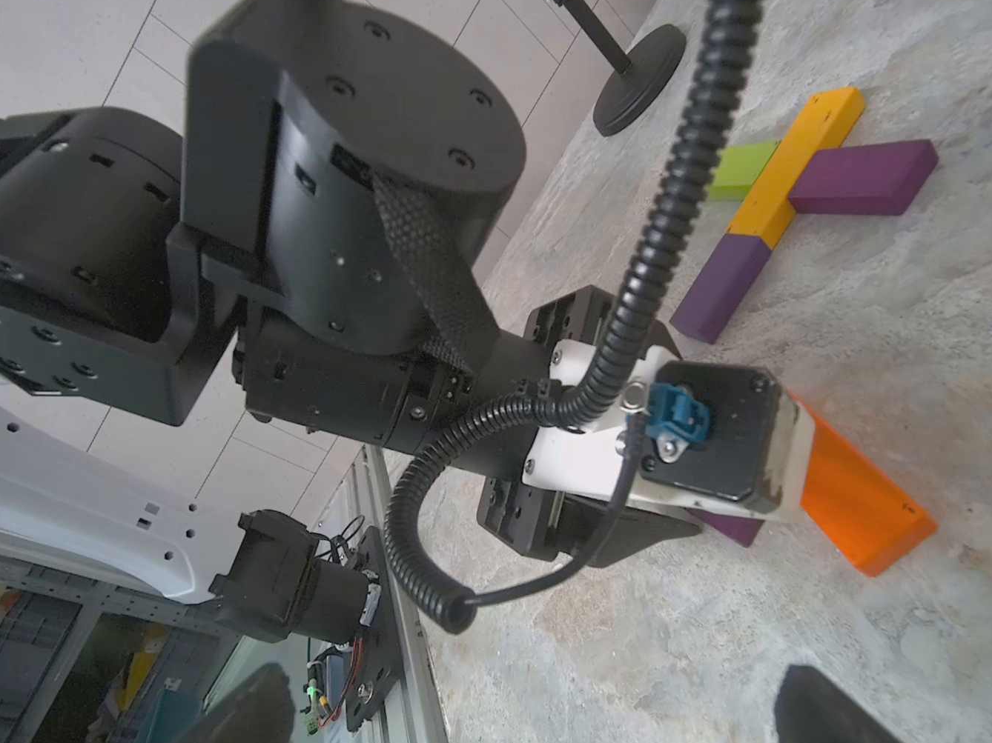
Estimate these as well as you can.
Edge to edge, how wide is the purple block at (854,178) in millimetres? Digits only.
Answer:
35
Figure out whether the yellow block at (824,123) or the green block at (741,166) is nearer the camera.
Answer:
yellow block
